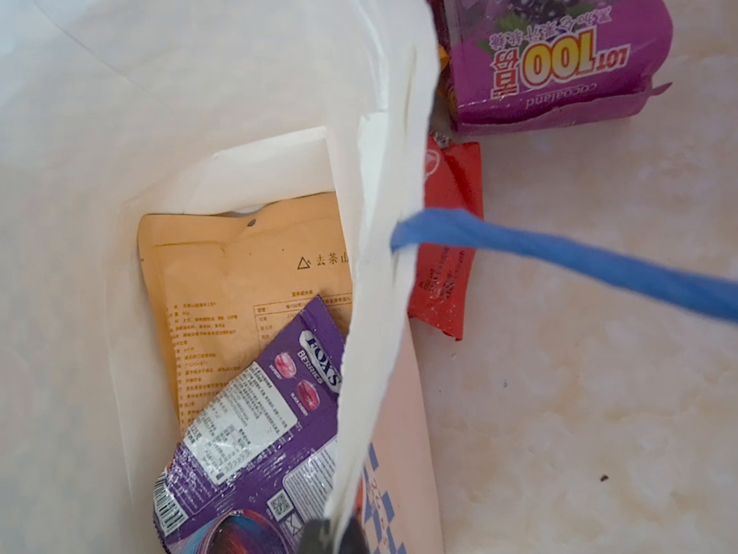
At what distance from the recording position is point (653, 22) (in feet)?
0.990

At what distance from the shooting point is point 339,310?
0.318 metres

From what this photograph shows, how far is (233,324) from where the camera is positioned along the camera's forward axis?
33.1cm

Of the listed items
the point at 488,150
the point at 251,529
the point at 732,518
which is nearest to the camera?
the point at 251,529

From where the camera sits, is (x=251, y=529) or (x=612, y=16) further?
(x=612, y=16)

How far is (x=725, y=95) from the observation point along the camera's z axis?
14.04 inches

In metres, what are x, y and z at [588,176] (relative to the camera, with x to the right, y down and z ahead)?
(0.159, -0.069, 0.361)

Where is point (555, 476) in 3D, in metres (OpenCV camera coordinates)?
(0.122, 0.124, 0.325)

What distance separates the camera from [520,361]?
342 millimetres

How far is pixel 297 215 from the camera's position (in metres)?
0.334

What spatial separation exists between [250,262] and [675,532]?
31.6 cm

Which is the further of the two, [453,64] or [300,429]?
[453,64]

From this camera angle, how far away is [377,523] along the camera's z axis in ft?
0.341

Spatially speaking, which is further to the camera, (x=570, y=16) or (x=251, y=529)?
(x=570, y=16)

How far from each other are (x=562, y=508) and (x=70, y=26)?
355 mm

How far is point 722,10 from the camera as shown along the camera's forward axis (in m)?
0.369

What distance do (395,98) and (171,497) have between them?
0.259 m

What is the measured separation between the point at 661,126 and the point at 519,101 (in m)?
0.121

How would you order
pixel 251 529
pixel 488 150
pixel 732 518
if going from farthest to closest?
pixel 488 150 > pixel 732 518 > pixel 251 529

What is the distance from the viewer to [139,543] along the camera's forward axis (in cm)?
26.3

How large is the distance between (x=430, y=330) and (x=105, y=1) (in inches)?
11.12

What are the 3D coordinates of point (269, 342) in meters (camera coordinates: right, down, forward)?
(-0.072, 0.044, 0.329)

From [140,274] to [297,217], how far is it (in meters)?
0.119
